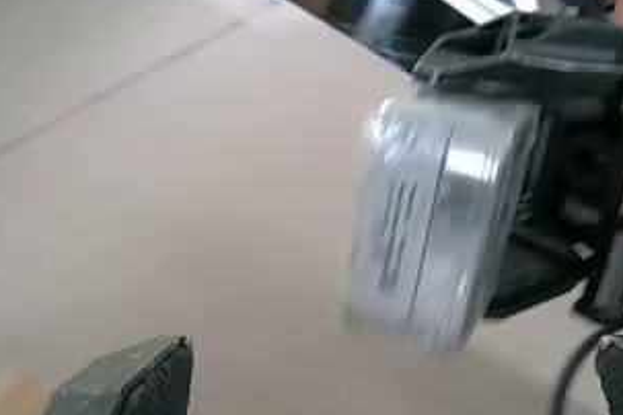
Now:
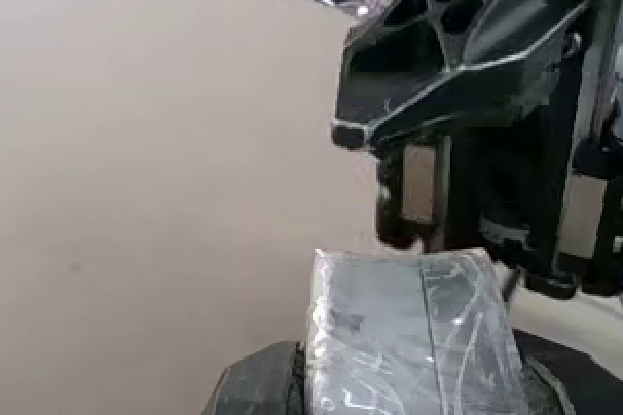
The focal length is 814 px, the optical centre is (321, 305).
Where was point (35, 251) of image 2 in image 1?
[190, 297]
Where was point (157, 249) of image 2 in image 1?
[296, 315]
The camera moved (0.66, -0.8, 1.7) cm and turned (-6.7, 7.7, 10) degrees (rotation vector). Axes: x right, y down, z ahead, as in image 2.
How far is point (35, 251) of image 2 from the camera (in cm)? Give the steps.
Same point in image 1: (190, 297)
Lens distortion: small
Corrected for the turn = (190, 297) rotated by (6.7, -7.7, -10) degrees = (66, 233)
Shift in x = 66 − 35 = 31 px
Pixels from centre = 66 − 321 = -255 px
Depth = (focal length × move right − pixels from centre × move ahead) / shift = (814 × 0.66 − (-255) × 1.7) / 31 = (537.24 − (-433.5)) / 31 = 970.74 / 31 = 31.3 cm
